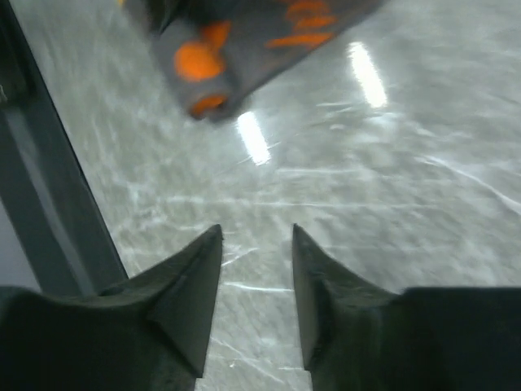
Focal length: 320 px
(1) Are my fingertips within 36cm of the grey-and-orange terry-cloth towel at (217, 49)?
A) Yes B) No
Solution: A)
